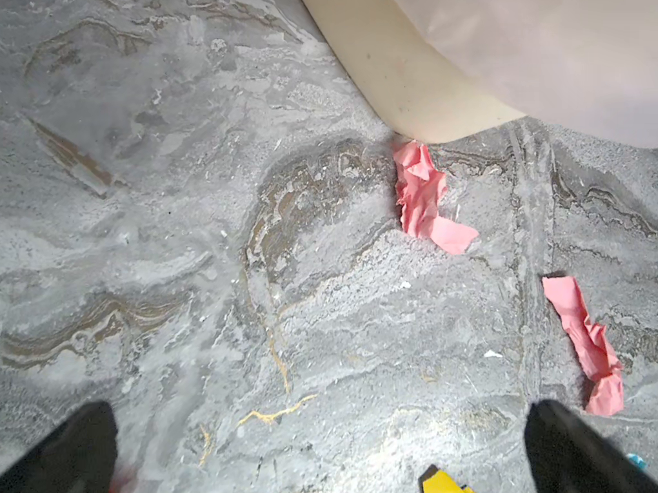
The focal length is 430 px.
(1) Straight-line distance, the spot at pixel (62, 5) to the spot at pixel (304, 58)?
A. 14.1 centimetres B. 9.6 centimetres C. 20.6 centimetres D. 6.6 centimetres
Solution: A
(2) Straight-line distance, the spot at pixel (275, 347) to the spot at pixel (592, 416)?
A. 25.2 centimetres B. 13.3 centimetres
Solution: A
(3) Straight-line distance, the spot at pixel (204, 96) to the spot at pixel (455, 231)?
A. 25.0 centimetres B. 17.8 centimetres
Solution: B
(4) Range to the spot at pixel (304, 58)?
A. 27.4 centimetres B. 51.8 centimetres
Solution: A
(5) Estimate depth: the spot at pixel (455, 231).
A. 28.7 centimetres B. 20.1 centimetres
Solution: A
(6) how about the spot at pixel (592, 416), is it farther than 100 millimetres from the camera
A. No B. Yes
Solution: B
